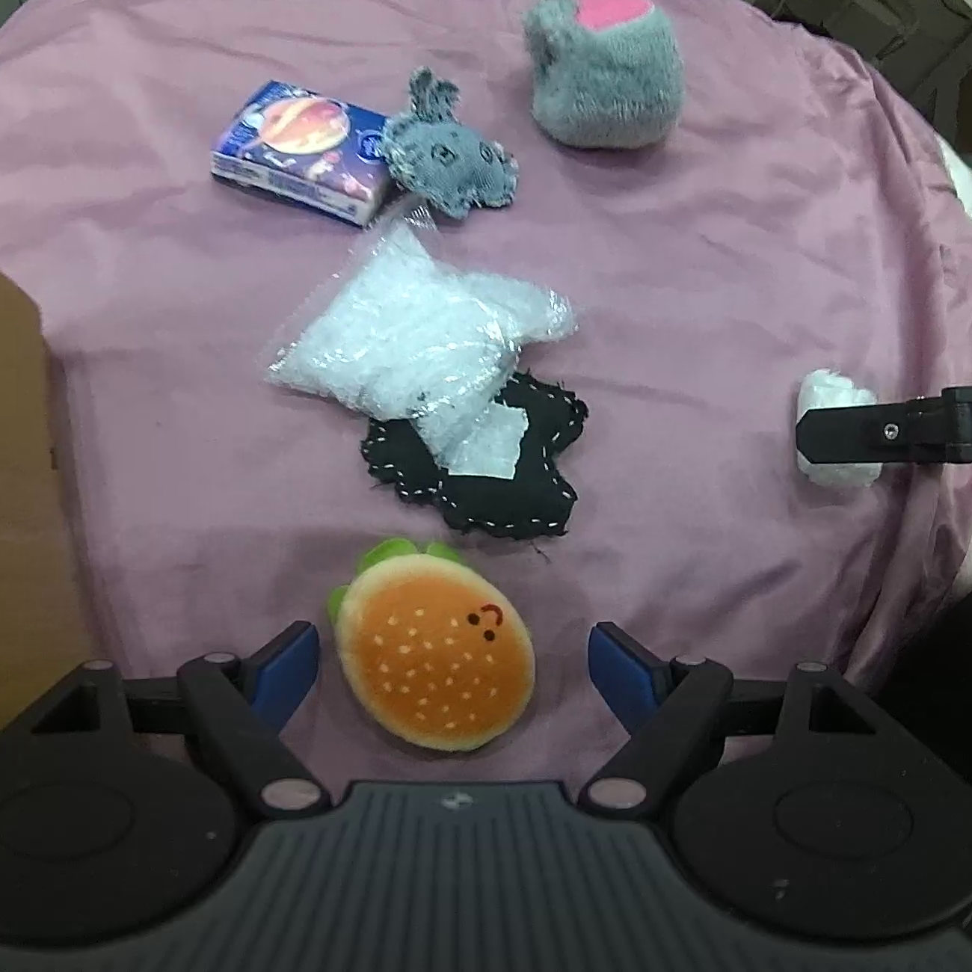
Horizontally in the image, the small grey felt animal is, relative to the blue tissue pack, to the right.
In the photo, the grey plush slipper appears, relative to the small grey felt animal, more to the right.
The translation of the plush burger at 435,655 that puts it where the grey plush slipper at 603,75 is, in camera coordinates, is 6 centimeters right, 21 centimeters up and 3 centimeters forward.
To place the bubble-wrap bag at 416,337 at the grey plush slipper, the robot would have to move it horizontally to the right in the image.
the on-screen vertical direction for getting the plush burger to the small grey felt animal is up
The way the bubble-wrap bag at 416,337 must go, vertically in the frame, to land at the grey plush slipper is up.
